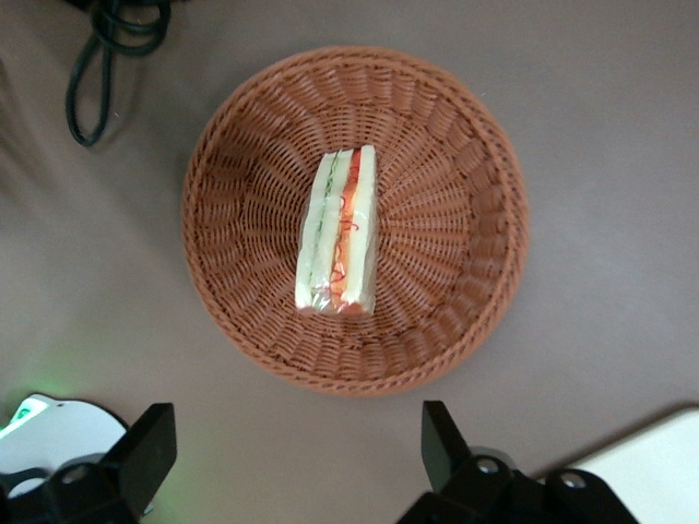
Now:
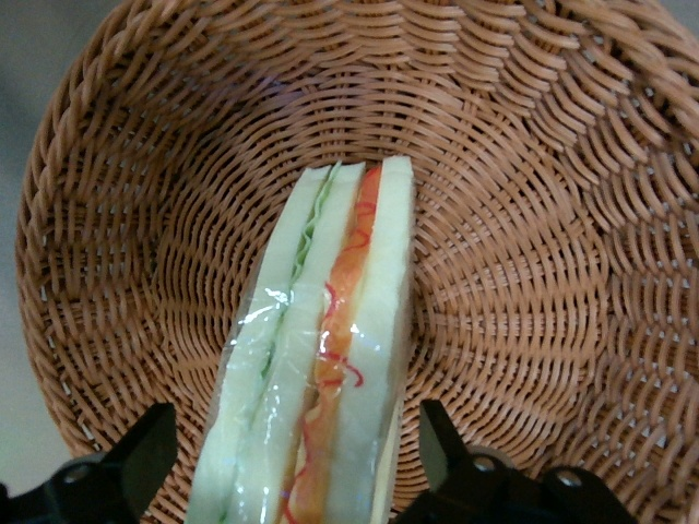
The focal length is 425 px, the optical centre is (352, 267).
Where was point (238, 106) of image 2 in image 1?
[288, 125]
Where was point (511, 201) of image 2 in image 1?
[421, 164]
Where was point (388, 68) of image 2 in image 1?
[361, 105]
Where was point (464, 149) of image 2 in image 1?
[398, 141]
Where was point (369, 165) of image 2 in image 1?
[355, 150]
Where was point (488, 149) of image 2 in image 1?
[409, 140]
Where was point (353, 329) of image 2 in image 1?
[353, 211]
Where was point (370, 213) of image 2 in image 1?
[357, 170]
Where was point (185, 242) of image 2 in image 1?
[259, 197]
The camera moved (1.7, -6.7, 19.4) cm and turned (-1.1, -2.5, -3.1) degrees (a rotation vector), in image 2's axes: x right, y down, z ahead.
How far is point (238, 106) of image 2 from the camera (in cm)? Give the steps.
Same point in image 1: (288, 125)
Lens distortion: small
With the camera's turn undone = (288, 125) rotated by (1.1, 2.5, 3.1) degrees = (314, 114)
Parallax in x = 314 - 238 = 76 px
Pixels from centre = 314 - 352 = -38 px
Depth = (focal length × move right - pixels from centre × move ahead) / parallax = (425 × 1.7 - (-38) × 19.4) / 76 = (722.5 - (-737.2)) / 76 = 1459.7 / 76 = 19.2 cm
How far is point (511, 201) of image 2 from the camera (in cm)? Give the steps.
Same point in image 1: (421, 164)
Lens distortion: small
With the camera's turn undone = (421, 164) rotated by (1.1, 2.5, 3.1) degrees = (446, 159)
Parallax in x = 446 - 511 = -65 px
Pixels from centre = 446 - 352 = 94 px
Depth = (focal length × move right - pixels from centre × move ahead) / parallax = (425 × 1.7 - 94 × 19.4) / (-65) = (722.5 - 1823.6) / (-65) = -1101.1 / (-65) = 16.9 cm
